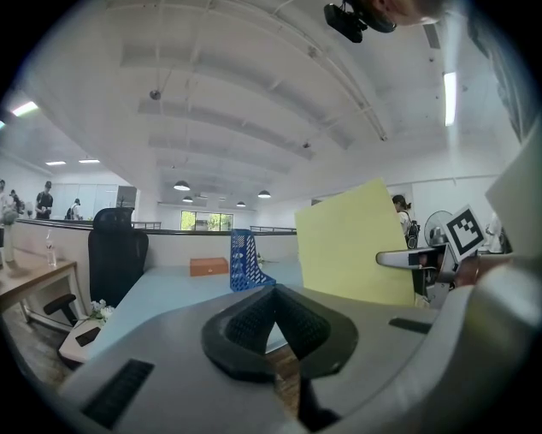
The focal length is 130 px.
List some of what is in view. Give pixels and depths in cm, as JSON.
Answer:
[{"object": "file holder", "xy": [247, 261], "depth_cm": 62.4}, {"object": "folder", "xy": [356, 246], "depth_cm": 21.6}]

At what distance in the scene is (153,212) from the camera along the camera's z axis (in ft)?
15.38

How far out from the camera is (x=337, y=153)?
3587mm

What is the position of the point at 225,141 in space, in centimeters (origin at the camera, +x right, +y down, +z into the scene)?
(-144.2, -238.1, 361.7)

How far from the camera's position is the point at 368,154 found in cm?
284.8

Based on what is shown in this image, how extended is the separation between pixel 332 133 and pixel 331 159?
1014 mm

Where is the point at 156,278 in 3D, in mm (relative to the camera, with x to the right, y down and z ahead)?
(-646, 347, 546)

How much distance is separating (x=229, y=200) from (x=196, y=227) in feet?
6.76

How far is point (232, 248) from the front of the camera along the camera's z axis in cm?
60.4

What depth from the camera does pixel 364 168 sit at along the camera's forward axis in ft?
9.76

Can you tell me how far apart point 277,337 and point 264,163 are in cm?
507.2

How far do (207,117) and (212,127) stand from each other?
1.140 feet

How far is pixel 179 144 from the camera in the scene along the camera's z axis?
11.062ft

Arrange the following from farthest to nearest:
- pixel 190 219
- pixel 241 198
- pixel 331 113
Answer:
pixel 241 198, pixel 190 219, pixel 331 113

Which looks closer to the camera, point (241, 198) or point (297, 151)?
point (297, 151)

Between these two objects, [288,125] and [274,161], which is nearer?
[288,125]

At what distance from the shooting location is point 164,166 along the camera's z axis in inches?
157.99

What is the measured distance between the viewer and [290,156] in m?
4.35
